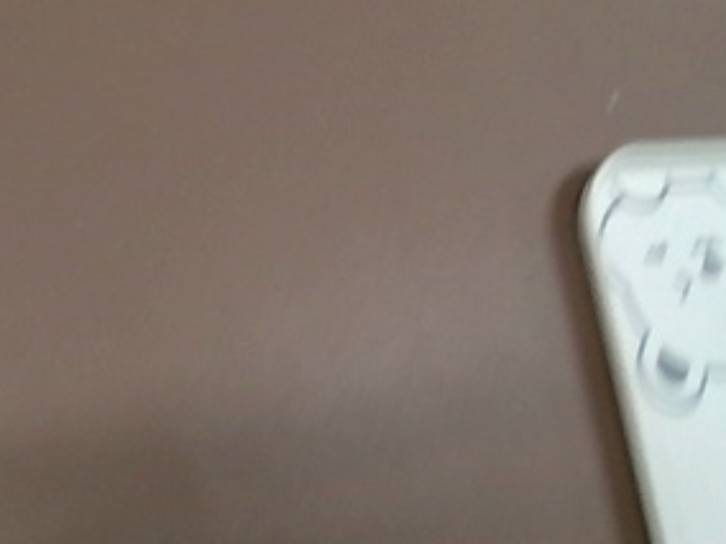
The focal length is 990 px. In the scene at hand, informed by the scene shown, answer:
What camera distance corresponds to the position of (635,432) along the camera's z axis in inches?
16.71

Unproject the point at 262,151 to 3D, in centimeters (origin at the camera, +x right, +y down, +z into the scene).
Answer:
(-4.0, -4.7, 38.2)

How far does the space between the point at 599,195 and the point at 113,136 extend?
0.212m

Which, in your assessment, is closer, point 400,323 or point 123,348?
point 123,348

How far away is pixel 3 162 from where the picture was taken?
0.336 metres

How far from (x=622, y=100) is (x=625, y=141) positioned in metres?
0.020

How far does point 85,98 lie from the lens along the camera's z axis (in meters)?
0.355

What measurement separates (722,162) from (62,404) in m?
0.324

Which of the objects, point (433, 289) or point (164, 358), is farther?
point (433, 289)

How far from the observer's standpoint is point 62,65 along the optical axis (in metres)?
0.354

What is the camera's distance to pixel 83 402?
329 mm

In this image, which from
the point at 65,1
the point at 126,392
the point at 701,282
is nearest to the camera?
the point at 126,392

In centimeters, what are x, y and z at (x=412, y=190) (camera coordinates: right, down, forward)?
(1.9, -3.3, 40.8)

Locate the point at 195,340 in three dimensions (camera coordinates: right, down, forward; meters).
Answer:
(-0.060, 0.025, 0.352)

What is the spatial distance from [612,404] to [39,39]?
0.271 m

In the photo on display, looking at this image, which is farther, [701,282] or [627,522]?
[701,282]

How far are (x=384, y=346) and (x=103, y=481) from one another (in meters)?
0.120

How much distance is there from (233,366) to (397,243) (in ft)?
0.283

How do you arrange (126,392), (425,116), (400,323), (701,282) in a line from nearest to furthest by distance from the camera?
(126,392), (400,323), (425,116), (701,282)

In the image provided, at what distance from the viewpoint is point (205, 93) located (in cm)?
37.8

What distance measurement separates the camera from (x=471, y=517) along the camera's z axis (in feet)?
1.260

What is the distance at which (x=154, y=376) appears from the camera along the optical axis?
342 millimetres

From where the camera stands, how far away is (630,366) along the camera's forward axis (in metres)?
0.432
